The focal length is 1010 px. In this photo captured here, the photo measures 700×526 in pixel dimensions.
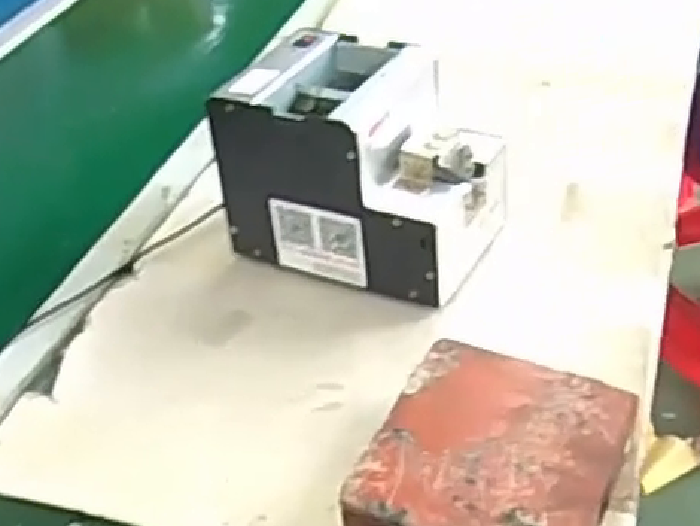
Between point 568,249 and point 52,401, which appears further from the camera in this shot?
point 568,249

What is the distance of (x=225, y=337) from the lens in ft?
2.379

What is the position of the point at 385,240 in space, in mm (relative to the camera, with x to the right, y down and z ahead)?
(25, -16, 706)

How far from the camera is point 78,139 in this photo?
5.910ft

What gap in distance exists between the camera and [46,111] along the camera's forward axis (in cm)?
173.3

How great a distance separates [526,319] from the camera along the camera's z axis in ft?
2.368

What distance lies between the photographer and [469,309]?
2.393 ft

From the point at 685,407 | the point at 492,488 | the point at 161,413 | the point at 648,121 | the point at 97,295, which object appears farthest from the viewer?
the point at 685,407

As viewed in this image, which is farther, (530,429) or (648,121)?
(648,121)

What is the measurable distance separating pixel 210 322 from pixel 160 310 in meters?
0.042

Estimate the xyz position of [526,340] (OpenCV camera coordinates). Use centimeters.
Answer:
(12.3, 5.4, 70.4)

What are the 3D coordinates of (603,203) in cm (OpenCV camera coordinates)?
(20.6, -4.8, 81.6)

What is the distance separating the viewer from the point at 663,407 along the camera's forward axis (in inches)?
60.46

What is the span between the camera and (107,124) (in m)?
1.840

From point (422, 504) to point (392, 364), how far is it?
0.158m

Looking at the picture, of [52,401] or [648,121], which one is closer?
[52,401]

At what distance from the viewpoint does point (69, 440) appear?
2.149 feet

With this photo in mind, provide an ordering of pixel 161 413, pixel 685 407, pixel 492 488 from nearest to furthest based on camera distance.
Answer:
pixel 492 488 < pixel 161 413 < pixel 685 407

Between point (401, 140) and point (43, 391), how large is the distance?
11.94 inches

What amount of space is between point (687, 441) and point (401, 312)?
3.116ft

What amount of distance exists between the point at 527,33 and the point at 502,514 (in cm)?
70.2

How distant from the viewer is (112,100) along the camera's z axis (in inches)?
72.38

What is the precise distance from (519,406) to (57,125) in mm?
1360
